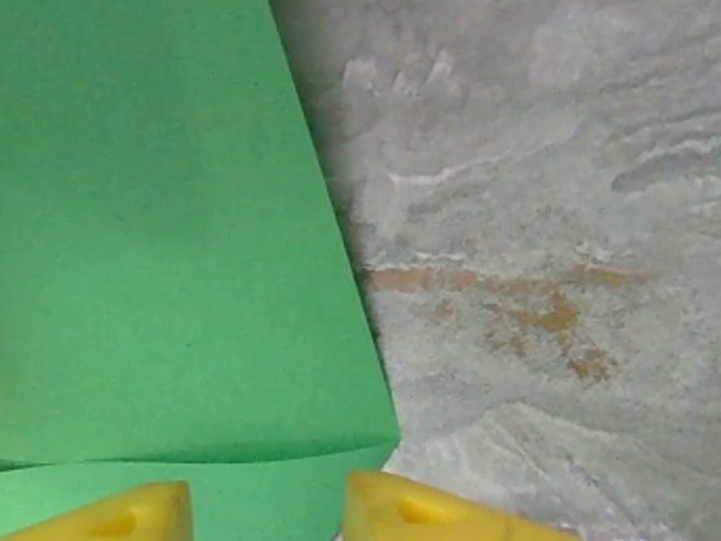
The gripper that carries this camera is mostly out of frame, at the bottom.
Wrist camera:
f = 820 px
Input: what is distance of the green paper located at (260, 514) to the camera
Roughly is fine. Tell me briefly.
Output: Roughly 13 centimetres.
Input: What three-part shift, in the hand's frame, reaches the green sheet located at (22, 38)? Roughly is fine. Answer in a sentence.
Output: Head 4 centimetres to the left, 4 centimetres up and 5 centimetres forward.
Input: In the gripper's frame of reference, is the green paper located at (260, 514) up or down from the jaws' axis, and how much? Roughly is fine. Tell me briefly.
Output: Go 3 centimetres down.
